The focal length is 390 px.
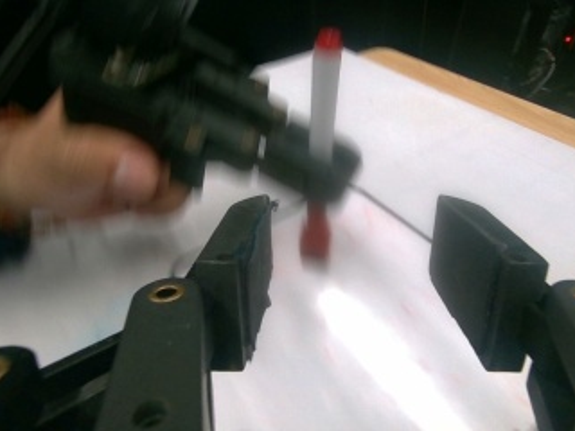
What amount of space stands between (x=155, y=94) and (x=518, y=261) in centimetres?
14.6

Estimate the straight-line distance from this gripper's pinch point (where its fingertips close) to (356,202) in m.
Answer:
0.195

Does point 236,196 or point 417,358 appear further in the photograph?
point 236,196

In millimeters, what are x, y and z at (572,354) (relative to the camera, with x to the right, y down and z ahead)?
(44, 22, 57)

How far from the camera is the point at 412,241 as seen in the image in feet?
0.872

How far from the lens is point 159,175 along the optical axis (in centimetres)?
17.2

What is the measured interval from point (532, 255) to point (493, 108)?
43.1 cm

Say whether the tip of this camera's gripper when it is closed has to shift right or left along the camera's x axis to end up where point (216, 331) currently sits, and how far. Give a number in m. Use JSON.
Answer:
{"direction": "left", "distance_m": 0.032}

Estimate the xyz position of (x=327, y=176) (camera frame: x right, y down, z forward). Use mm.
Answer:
(17, -16, 159)

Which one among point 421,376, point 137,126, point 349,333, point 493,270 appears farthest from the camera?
point 349,333

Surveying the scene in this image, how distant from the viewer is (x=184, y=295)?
0.069 m

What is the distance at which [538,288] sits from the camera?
0.233ft

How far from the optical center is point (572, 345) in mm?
57

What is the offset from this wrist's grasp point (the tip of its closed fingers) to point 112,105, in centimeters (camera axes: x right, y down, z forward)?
(-8.6, -4.9, 4.6)

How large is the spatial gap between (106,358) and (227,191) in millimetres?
267

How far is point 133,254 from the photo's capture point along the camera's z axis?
283 mm

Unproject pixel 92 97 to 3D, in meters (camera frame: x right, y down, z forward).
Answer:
(-0.075, -0.045, 0.157)

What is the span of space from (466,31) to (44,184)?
1.594 metres

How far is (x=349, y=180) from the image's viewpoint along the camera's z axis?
0.530 ft

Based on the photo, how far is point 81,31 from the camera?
16.5cm

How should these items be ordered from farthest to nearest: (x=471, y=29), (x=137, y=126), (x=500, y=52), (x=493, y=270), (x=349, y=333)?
(x=500, y=52), (x=471, y=29), (x=349, y=333), (x=137, y=126), (x=493, y=270)

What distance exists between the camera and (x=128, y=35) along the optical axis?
159mm

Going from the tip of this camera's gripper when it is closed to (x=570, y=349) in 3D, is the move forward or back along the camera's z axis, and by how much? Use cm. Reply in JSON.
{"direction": "back", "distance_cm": 5.3}

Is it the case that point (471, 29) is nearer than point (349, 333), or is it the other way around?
point (349, 333)

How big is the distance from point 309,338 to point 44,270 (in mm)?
190

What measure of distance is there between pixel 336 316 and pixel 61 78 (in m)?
0.174
